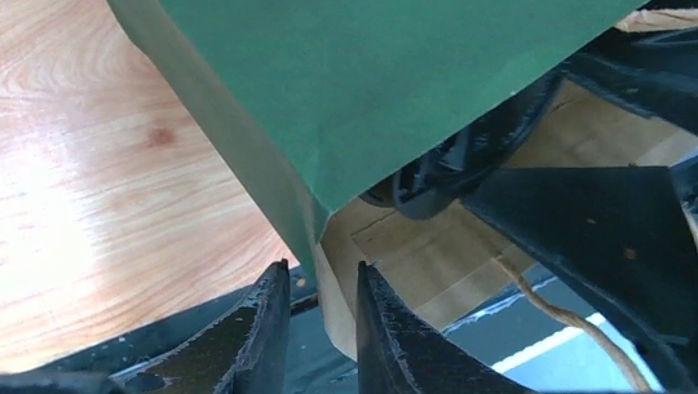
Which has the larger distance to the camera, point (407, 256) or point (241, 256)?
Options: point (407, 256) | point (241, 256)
point (241, 256)

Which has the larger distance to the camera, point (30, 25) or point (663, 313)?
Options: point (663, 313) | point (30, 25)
point (30, 25)

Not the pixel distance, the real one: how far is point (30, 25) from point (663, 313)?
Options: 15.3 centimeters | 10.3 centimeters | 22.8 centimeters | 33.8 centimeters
33.8 centimeters

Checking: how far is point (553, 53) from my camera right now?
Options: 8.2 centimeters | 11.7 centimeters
11.7 centimeters

